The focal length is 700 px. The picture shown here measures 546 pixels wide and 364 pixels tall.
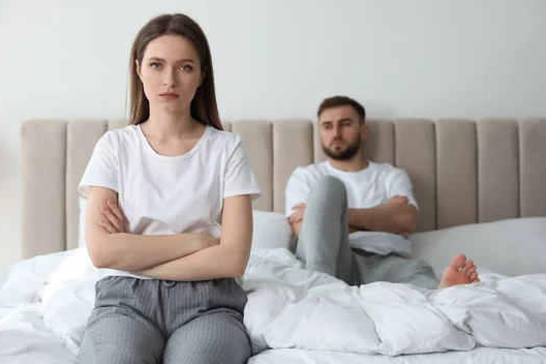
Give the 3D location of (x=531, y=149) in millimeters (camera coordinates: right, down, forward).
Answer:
(1120, -141, 3029)

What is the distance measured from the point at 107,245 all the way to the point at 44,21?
6.27ft

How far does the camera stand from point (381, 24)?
10.4ft

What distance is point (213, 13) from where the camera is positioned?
10.4ft

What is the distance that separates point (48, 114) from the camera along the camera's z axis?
3.13 metres

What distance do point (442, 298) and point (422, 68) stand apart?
5.67ft

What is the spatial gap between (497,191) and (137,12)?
5.86 feet

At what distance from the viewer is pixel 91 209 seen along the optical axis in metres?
1.63

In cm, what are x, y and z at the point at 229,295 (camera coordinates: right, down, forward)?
(-10, 26, 160)

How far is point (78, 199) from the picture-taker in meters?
2.91

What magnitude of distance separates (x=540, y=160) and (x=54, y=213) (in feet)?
6.86

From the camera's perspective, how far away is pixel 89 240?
1.61m

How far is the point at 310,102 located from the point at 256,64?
301 millimetres

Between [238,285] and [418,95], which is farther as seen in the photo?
[418,95]

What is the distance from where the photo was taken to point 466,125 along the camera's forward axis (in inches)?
119

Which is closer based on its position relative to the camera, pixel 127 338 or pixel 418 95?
pixel 127 338

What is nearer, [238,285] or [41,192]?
[238,285]

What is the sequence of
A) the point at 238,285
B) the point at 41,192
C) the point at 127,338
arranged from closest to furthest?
1. the point at 127,338
2. the point at 238,285
3. the point at 41,192

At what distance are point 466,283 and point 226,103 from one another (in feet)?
5.22

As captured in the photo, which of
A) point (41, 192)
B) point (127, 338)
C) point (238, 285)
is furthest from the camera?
point (41, 192)

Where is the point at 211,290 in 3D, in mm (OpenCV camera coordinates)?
(-138, 242, 1563)

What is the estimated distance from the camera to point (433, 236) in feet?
9.45

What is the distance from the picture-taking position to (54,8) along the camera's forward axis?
314 centimetres
